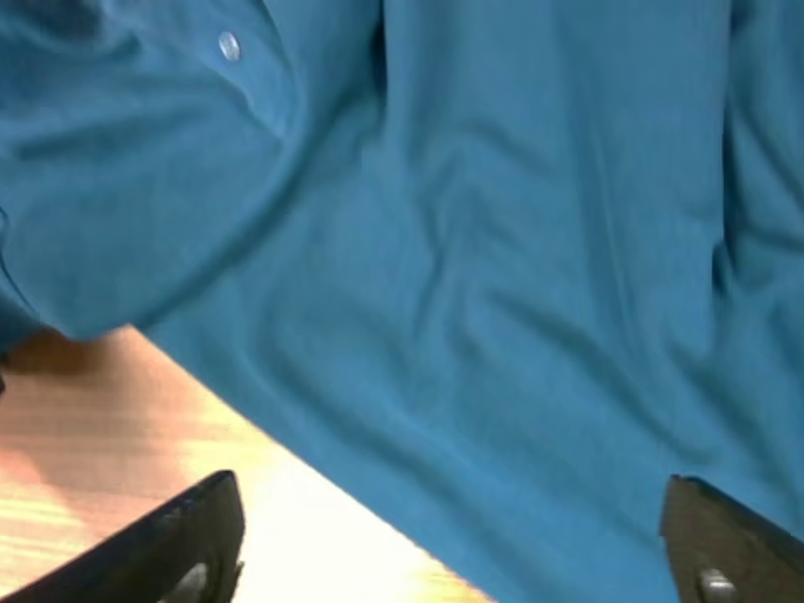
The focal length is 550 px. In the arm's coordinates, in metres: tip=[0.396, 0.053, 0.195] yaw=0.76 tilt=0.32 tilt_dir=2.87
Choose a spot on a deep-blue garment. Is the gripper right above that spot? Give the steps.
Deep-blue garment: at (486, 226)
Going straight down, the gripper lands at: (529, 308)
Offset right in the picture: about -0.024 m
Offset up in the picture: about 0.043 m
Picture right, in the arm's axes = (cos(yaw), sin(yaw)) = (cos(0.76), sin(0.76)) = (0.725, 0.689)
Picture up, in the arm's axes = (-sin(yaw), cos(yaw)) = (-0.689, 0.725)
Move = offset right * picture right + offset up * picture up = -0.024 * (0.725, 0.689) + 0.043 * (-0.689, 0.725) = (-0.047, 0.015) m
Target = tip + move = (0.396, 0.053) + (-0.047, 0.015) = (0.349, 0.068) m
Length of the move = sqrt((-0.047)^2 + 0.015^2) = 0.049 m
Lined up (within 0.02 m)? 0.049 >= 0.02, so no
